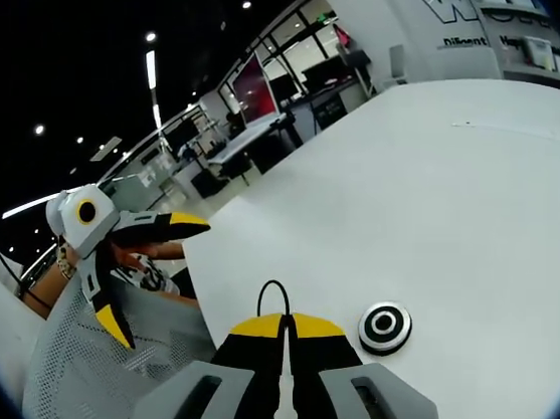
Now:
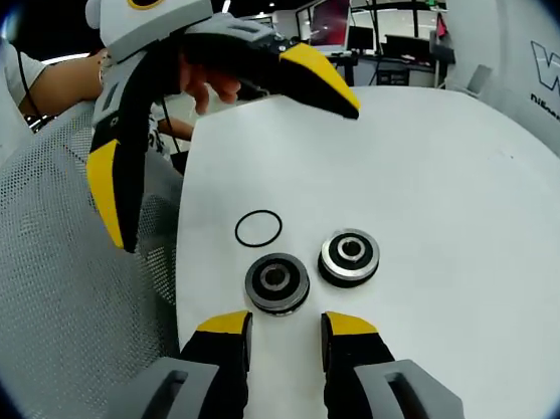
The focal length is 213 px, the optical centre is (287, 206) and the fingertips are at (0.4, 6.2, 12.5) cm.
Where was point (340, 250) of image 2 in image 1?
[375, 328]
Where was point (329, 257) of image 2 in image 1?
[369, 338]
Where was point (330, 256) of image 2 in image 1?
[370, 336]
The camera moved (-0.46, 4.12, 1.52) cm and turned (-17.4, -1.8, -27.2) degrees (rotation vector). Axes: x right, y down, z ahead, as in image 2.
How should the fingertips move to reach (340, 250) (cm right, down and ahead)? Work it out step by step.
In image 1: (375, 328)
Lens distortion: too large to triangulate
Estimated depth ≈ 13.9 cm
Right of the camera ≈ 3.6 cm
Down from the camera ≈ 3.0 cm
From the fingertips = (right, down, depth) - fingertips = (3.6, 3.0, 13.9) - (0.4, 6.2, 12.5) = (3.2, -3.2, 1.4) cm
Is that point where the fingertips would close? no
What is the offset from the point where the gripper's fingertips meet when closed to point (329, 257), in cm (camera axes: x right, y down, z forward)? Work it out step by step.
In image 1: (369, 338)
Lens distortion: too large to triangulate
Estimated depth ≈ 13.9 cm
Right of the camera = (x - centre x) * depth / focal length = (329 - 287) * 13.9 / 213 = 2.7 cm
Down from the camera = (y - centre y) * depth / focal length = (257 - 206) * 13.9 / 213 = 3.3 cm
From the fingertips = (right, down, depth) - fingertips = (2.7, 3.3, 13.9) - (0.4, 6.2, 12.5) = (2.3, -2.9, 1.4) cm
Is that point where the fingertips would close? no
